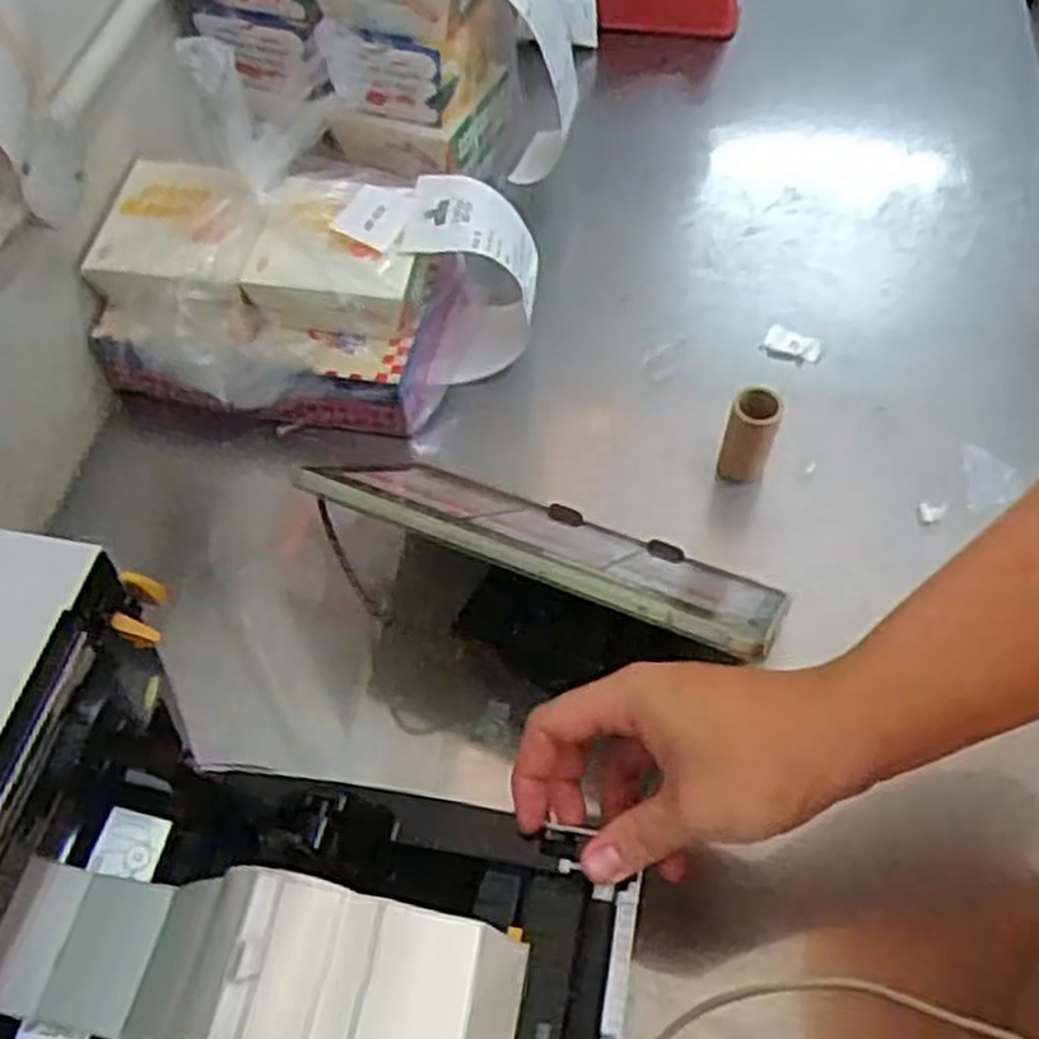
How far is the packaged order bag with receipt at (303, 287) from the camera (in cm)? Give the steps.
Opposite edges: (83, 268), (537, 288)
True size ≈ 31.8 cm
Size in pixels = √((537 − 83)² + (288 − 268)²) = 454 px
Focal length ≈ 1010 px
Depth = focal length × true size ÷ size in pixels = 1010 × 31.8 ÷ 454 = 70.7 cm
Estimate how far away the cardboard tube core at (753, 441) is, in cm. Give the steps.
Opposite edges: (763, 387), (735, 484)
True size ≈ 6.6 cm
Size in pixels = √((763 − 735)² + (484 − 387)²) = 101 px
Depth = focal length × true size ÷ size in pixels = 1010 × 6.6 ÷ 101 = 66.0 cm
